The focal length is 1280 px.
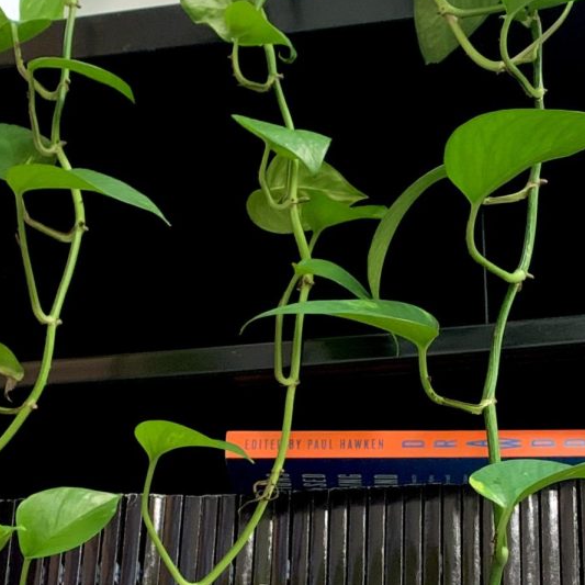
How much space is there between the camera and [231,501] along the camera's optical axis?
2.55ft

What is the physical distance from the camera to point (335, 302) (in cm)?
64

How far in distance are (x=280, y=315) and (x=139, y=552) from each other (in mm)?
182

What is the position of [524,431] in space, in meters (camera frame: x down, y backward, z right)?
(0.08, -0.76, 0.14)

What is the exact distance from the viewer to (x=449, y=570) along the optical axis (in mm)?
746

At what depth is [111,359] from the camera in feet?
2.58

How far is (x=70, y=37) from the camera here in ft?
2.68

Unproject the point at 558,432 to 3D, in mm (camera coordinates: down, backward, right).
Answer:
(84, -756, 158)

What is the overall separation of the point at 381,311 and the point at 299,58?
26 cm

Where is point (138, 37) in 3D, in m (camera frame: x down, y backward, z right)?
(-0.16, -0.84, -0.10)

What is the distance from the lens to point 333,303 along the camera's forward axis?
0.65m

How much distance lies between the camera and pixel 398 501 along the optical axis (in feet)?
2.53

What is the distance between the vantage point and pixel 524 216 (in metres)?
0.97

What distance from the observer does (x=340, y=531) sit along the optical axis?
0.76m

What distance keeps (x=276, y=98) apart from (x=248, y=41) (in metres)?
0.10

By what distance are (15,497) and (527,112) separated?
18.8 inches

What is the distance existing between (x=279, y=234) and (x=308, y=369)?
0.21m

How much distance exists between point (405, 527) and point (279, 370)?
0.13m
